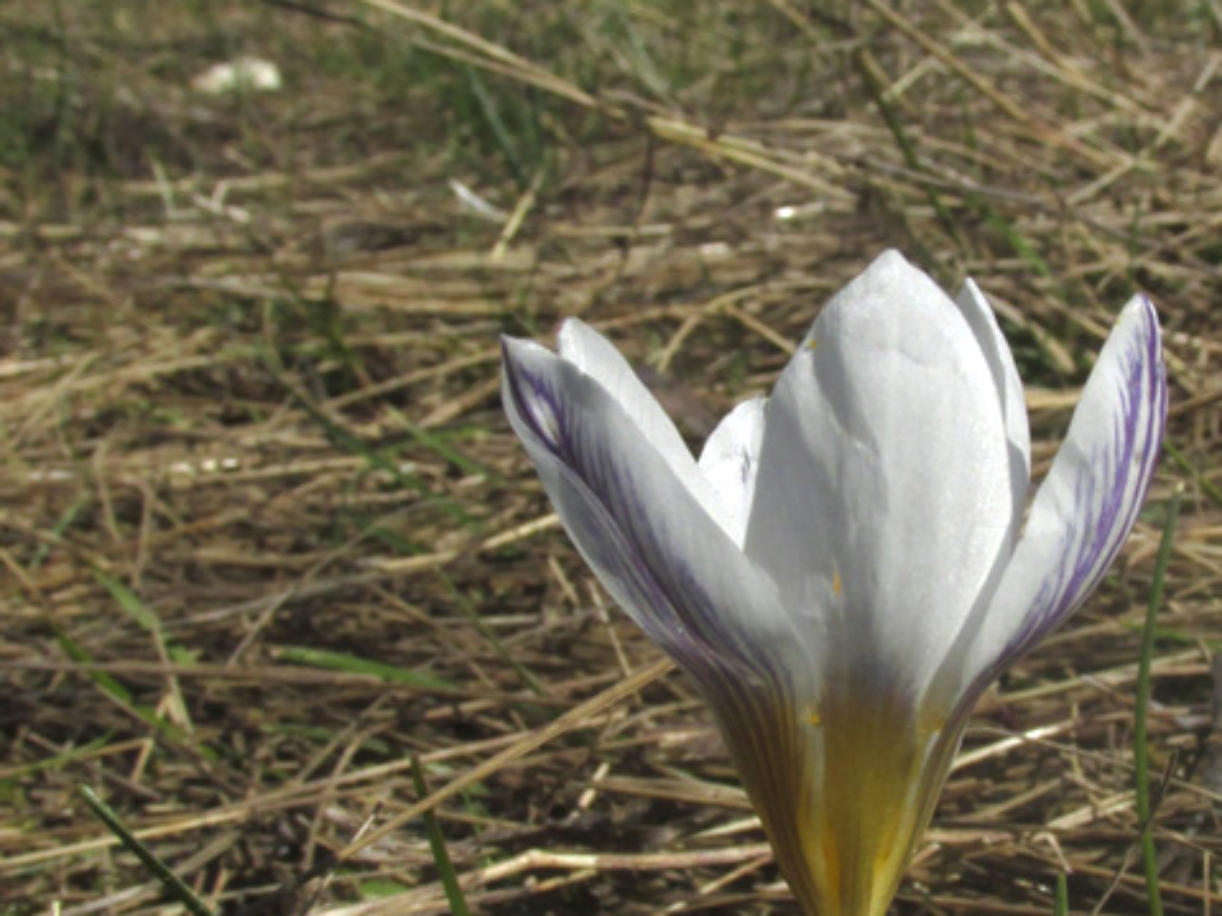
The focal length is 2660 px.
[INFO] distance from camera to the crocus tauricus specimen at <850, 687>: 7 in
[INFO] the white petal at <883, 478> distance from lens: 7 in
